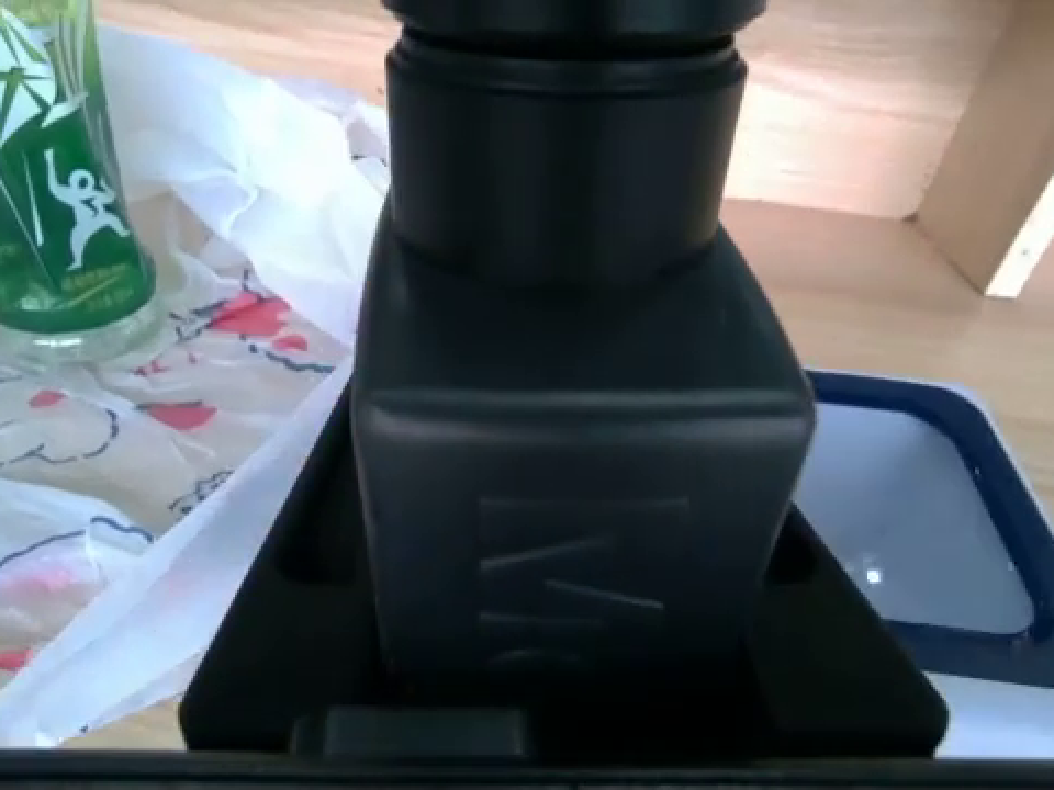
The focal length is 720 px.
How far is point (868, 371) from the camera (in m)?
0.350
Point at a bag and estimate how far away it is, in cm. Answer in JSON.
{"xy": [20, 512], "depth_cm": 23.1}
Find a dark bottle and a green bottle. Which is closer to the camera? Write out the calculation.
Dark bottle: at (582, 398), depth: about 5.6 cm
Green bottle: at (1, 62), depth: about 24.0 cm
Compare the depths: 5.6 < 24.0
Answer: dark bottle
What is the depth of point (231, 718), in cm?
6.6
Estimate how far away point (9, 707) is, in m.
0.159
